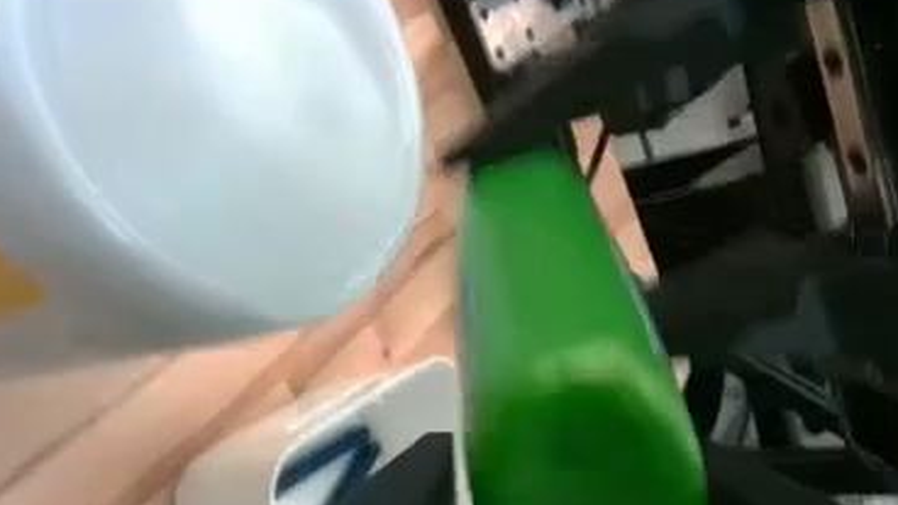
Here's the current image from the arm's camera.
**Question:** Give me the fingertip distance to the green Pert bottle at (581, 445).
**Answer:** 2.6 cm.

